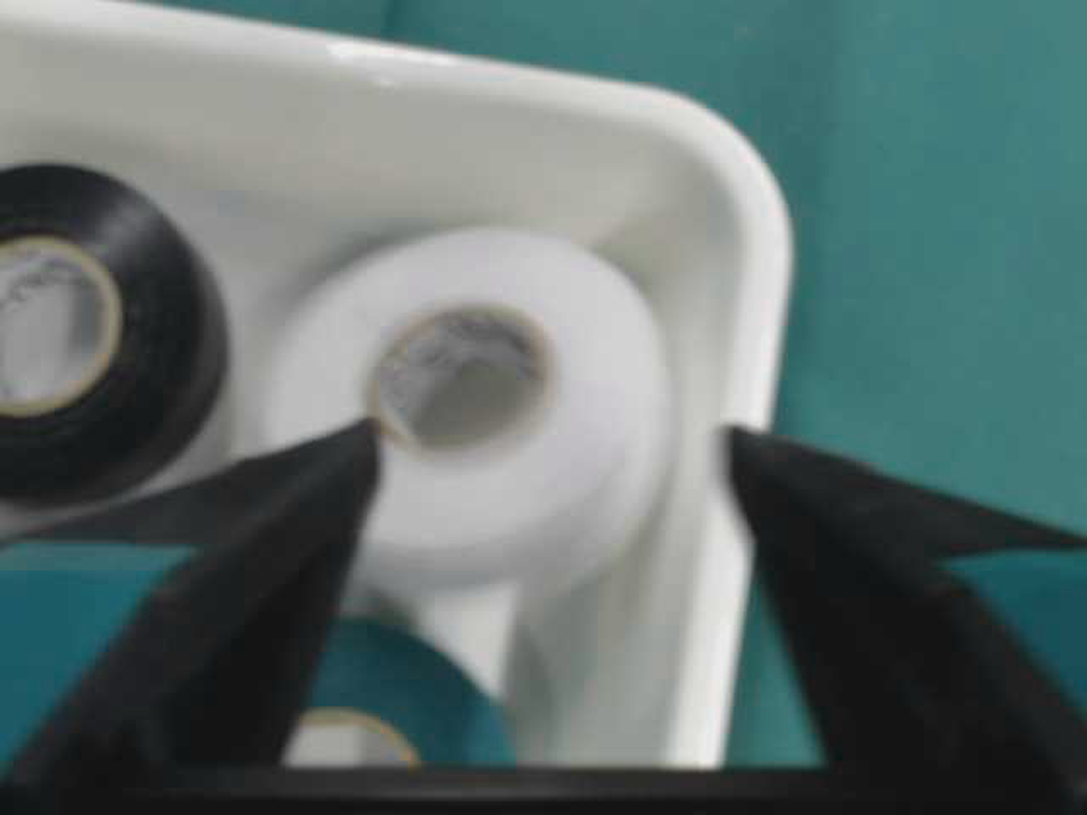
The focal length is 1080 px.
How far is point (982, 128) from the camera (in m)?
0.250
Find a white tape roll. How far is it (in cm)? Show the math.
Location: (503, 355)
Opposite edges: (267, 415), (667, 405)
Span in pixels = √((667 - 267)² + (415 - 405)²) = 400 px
Real span ≈ 8.1 cm
Distance from the camera = focal length × real span / span in pixels = 1080 × 8.1 / 400 = 21.9 cm
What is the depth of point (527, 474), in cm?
21.6
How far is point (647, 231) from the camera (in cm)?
23.2
